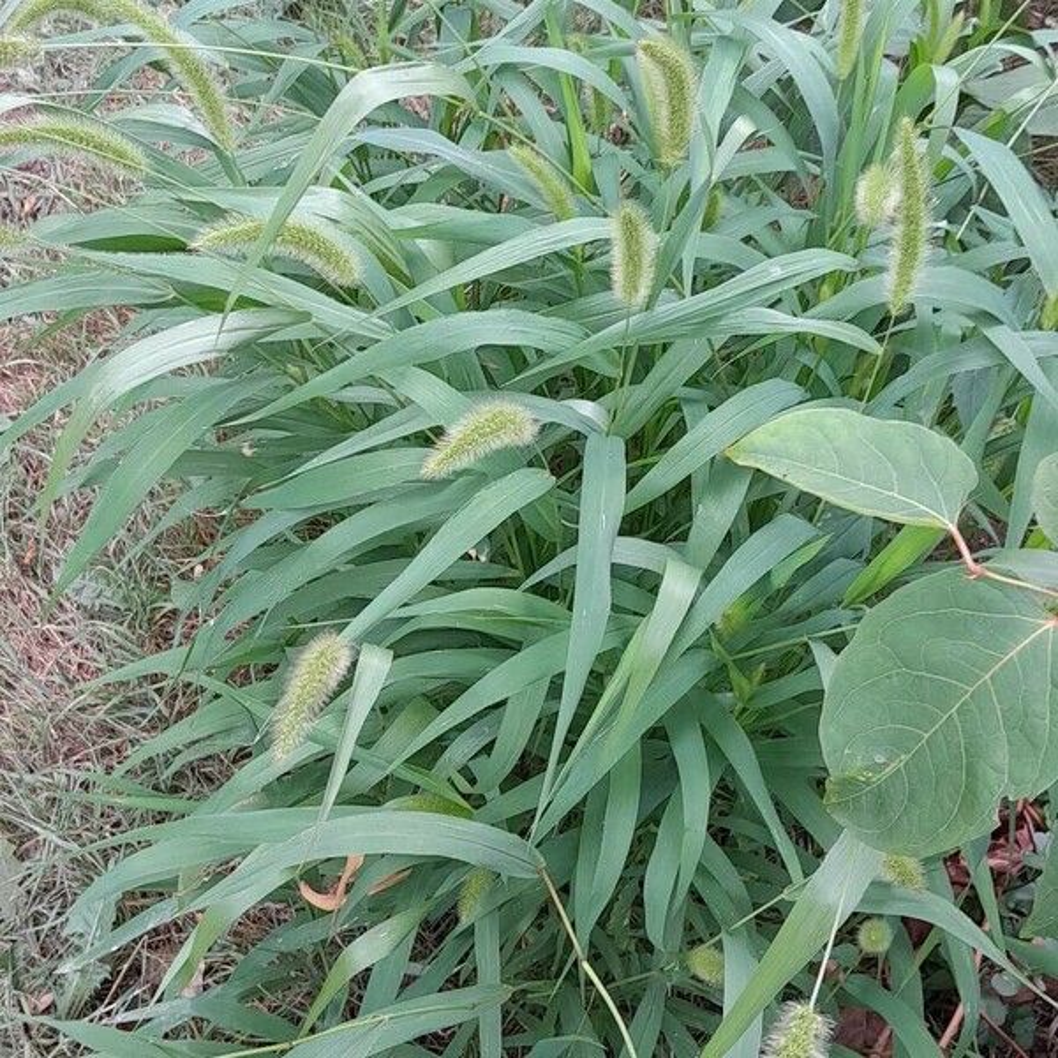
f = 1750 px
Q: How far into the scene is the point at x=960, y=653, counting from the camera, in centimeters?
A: Around 64.6cm.
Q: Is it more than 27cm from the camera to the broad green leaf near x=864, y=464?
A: Yes
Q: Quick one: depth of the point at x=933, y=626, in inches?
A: Around 25.3in.
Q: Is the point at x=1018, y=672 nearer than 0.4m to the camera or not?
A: No
